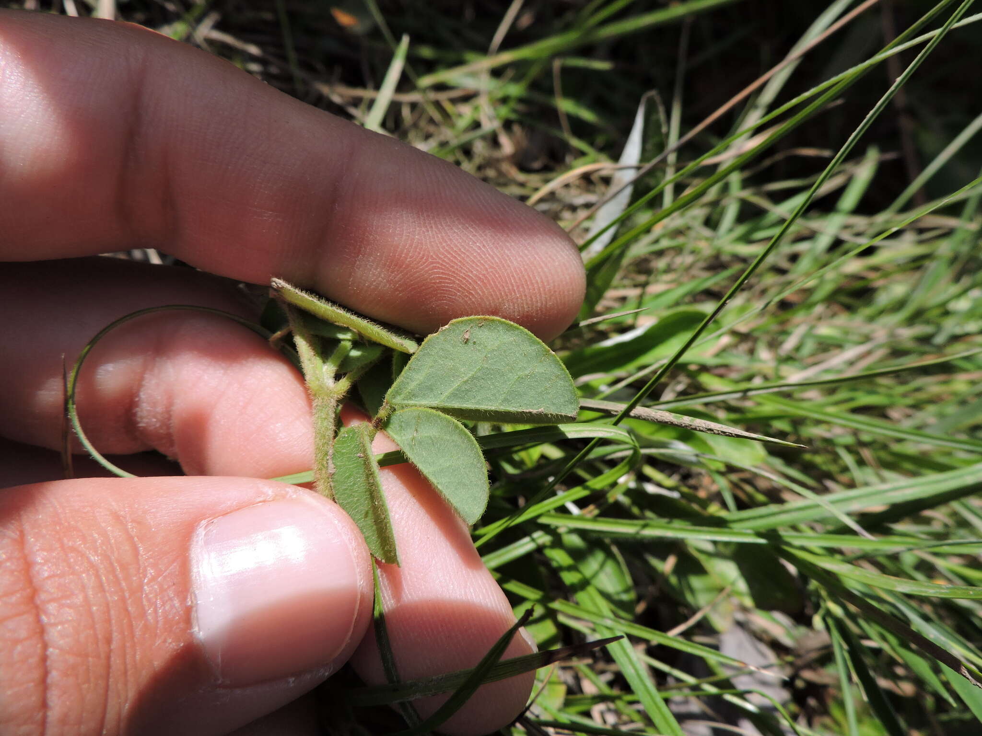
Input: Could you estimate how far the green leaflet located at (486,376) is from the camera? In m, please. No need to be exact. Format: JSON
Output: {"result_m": 0.07}
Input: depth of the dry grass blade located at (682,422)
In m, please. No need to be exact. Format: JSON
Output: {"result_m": 0.07}
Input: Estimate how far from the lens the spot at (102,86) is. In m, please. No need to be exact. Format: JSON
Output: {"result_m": 0.08}
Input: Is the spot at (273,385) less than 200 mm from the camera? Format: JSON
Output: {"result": true}
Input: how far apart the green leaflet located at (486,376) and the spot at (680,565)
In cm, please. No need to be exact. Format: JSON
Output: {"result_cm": 4}
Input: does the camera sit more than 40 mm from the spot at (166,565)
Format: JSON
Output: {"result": true}
